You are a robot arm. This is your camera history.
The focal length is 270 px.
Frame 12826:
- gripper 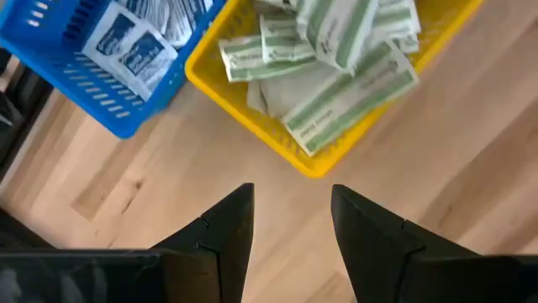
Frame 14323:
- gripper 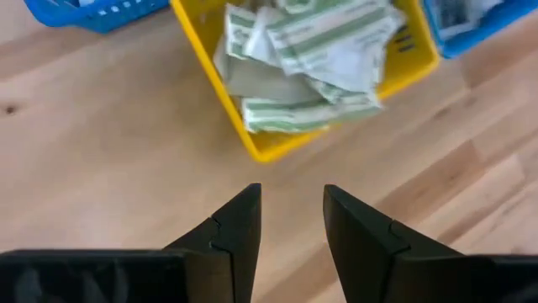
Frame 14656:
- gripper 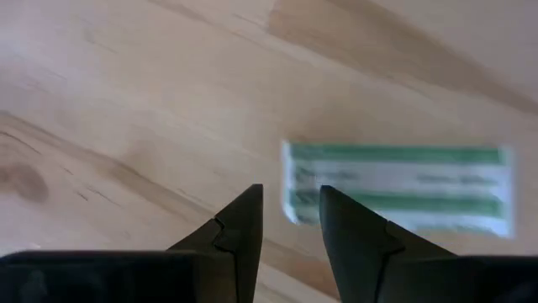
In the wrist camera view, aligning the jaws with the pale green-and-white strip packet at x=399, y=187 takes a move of 4 centimetres right and 0 centimetres up.
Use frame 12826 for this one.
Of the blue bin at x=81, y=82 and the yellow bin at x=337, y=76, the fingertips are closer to the yellow bin.
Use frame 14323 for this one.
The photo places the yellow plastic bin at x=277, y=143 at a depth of 17 centimetres.
